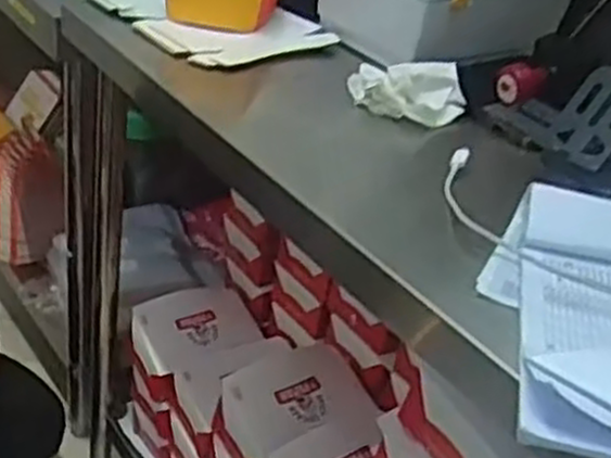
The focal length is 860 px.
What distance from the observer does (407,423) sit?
0.736 m

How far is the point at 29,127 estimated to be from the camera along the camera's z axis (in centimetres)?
153.5

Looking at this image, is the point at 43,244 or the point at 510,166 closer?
the point at 510,166

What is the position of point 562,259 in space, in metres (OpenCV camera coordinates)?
(0.175, 0.025, 0.645)

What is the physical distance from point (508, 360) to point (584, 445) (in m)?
0.077

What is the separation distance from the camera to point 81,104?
114.3cm

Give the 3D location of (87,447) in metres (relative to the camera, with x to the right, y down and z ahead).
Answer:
(-0.371, 0.373, 1.404)

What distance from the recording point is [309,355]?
1.171m

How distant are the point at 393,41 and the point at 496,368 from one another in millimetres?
449

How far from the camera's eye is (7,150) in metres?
1.553

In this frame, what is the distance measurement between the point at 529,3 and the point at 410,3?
0.156m

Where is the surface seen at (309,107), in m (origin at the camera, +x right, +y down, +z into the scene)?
(0.000, -0.116, 0.881)

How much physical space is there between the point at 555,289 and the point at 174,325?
2.200 feet

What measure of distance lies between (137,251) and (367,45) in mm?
701

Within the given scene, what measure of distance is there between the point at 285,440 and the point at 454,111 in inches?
15.07

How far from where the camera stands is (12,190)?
1.557 metres

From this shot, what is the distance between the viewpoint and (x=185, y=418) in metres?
1.119

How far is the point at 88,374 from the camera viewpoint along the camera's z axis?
1.341 metres

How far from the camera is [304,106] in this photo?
34.84 inches
